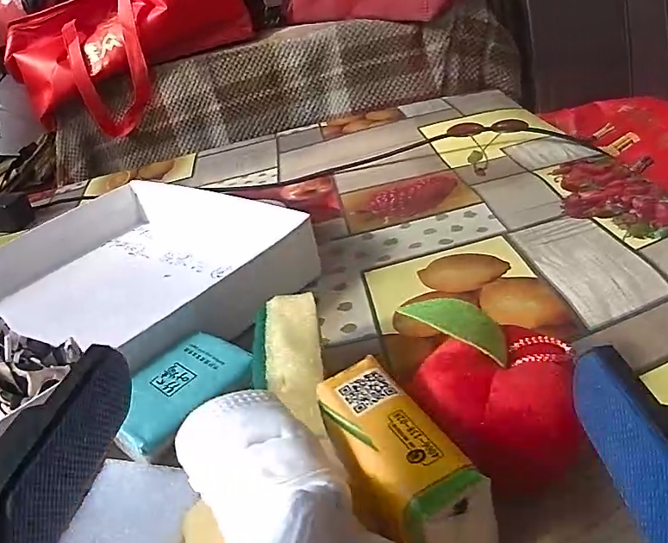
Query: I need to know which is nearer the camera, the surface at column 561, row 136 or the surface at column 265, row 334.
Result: surface at column 265, row 334
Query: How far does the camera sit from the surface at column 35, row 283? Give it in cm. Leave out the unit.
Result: 41.9
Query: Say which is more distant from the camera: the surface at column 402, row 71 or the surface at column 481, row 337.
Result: surface at column 402, row 71
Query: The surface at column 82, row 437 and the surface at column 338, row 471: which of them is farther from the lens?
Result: surface at column 338, row 471
